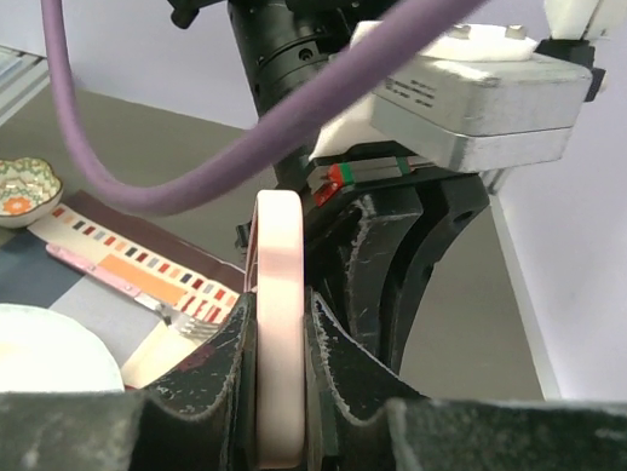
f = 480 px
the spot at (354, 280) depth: 0.180 m.
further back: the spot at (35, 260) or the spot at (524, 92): The spot at (35, 260).
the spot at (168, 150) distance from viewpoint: 0.662 m.
